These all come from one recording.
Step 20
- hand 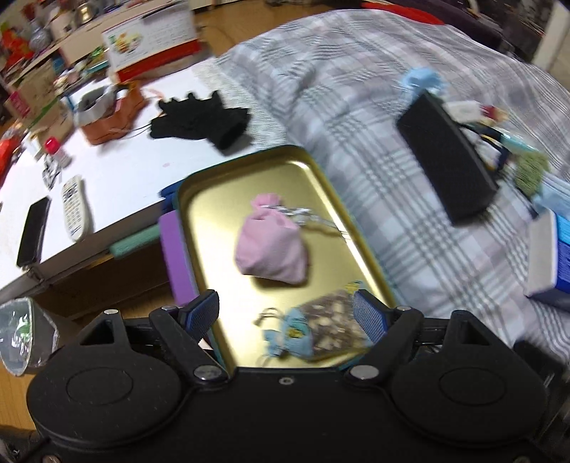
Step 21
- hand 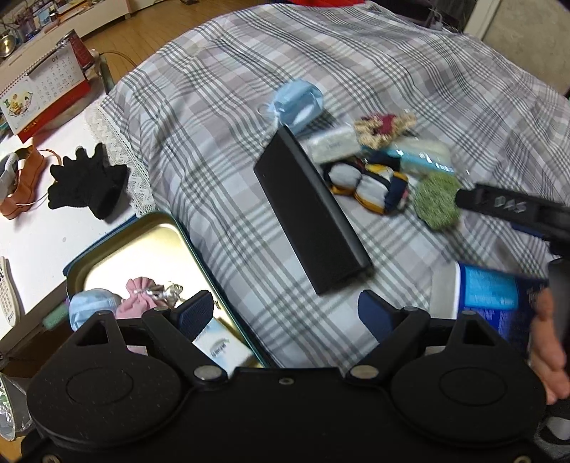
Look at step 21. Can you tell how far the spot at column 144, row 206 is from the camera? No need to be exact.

Approximately 0.36 m

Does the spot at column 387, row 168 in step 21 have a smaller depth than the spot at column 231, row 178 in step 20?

Yes

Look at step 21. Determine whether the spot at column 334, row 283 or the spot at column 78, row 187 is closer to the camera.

The spot at column 334, row 283

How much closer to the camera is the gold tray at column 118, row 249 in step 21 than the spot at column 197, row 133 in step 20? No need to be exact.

0.10 m

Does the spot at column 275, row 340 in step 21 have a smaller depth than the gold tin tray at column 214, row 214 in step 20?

Yes

